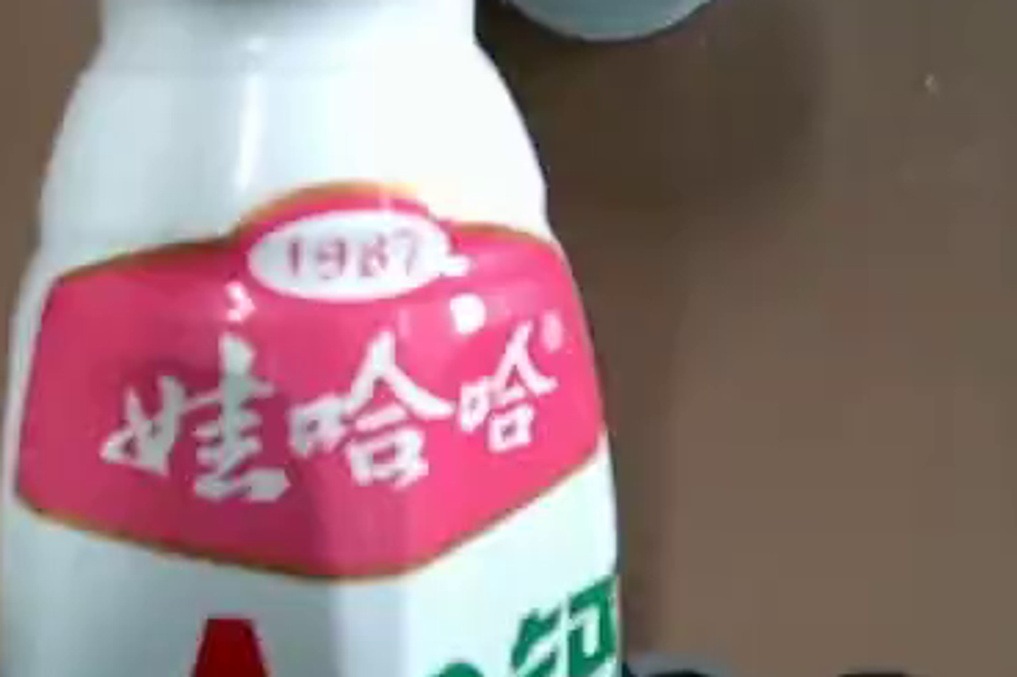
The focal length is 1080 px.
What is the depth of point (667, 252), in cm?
23.3
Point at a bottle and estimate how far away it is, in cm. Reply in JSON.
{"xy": [308, 385], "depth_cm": 7.4}
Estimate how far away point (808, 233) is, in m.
0.229
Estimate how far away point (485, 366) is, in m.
0.079
